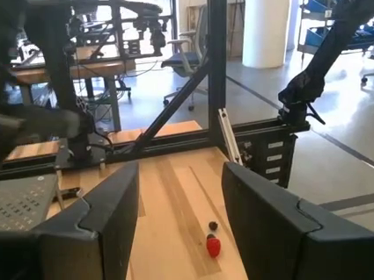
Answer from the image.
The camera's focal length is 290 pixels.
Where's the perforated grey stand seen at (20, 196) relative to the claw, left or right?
Looks like left.
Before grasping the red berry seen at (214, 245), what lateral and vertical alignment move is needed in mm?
It needs 77 mm to the right and 279 mm down.
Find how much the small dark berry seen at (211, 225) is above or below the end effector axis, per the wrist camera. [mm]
Target offset 283 mm down.
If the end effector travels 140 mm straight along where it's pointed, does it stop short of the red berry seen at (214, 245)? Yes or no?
Yes.
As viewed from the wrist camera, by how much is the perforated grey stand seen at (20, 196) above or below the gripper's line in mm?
Nudge it 179 mm down.
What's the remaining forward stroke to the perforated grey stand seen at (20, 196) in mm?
About 246 mm, forward only.
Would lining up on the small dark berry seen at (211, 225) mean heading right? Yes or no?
Yes.
